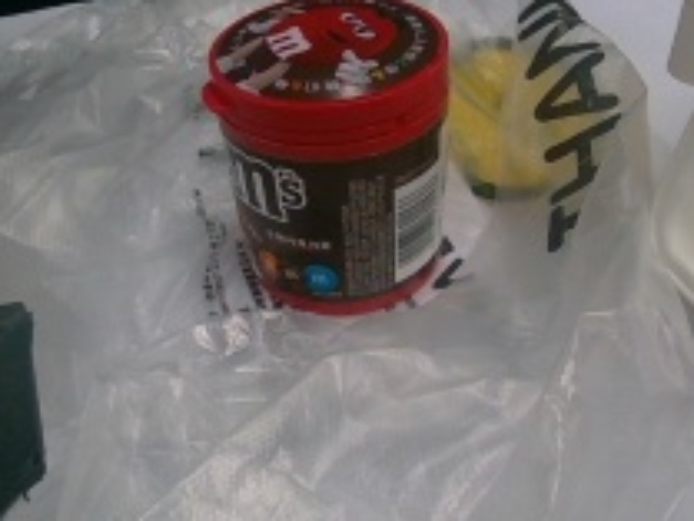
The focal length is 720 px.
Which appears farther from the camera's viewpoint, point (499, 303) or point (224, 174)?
point (224, 174)

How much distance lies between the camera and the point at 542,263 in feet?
0.694

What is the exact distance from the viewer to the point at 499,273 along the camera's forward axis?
0.733 ft

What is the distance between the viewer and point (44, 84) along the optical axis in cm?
28.8

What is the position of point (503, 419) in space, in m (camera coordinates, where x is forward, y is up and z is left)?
(0.156, -0.035, -0.034)

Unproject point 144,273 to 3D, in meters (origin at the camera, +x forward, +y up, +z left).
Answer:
(0.227, -0.004, 0.064)

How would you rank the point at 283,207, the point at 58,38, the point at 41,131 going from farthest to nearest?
the point at 58,38 > the point at 41,131 > the point at 283,207

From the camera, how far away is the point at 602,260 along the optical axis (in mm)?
166

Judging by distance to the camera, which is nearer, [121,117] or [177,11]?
[121,117]

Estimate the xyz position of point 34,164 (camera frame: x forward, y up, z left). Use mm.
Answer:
(197, 26, 86)

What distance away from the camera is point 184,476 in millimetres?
142

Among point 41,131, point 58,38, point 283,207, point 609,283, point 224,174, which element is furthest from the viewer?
point 58,38

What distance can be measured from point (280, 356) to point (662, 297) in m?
0.087

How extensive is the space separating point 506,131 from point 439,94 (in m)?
0.075

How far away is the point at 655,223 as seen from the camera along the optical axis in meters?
0.199

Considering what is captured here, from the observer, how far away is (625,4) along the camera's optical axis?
0.366 m

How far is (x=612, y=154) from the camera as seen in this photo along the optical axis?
197 mm

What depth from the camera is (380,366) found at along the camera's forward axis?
0.166m

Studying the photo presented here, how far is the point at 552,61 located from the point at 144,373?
17.2 centimetres

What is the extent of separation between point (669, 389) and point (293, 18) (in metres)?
0.134

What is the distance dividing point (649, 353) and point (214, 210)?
6.19 inches

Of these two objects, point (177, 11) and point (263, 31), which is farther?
point (177, 11)

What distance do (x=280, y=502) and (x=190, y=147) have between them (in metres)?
0.178
